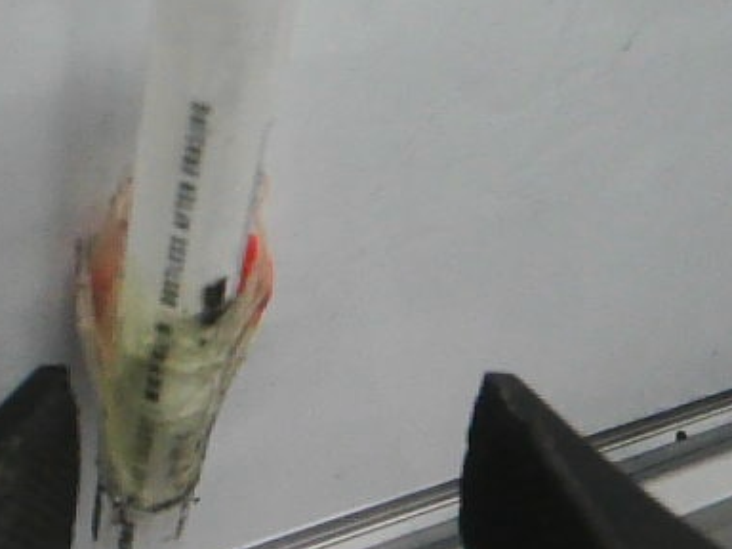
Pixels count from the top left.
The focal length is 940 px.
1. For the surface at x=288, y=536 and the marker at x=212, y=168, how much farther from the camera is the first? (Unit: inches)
4.4 inches
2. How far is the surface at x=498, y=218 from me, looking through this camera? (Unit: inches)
6.8 inches
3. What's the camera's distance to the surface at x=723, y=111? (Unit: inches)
7.1 inches
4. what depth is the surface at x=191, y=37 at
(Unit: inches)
3.9 inches
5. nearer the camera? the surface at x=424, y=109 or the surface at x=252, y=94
the surface at x=252, y=94
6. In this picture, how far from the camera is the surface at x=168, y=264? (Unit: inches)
4.5 inches
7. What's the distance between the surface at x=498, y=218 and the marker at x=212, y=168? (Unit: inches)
3.1 inches
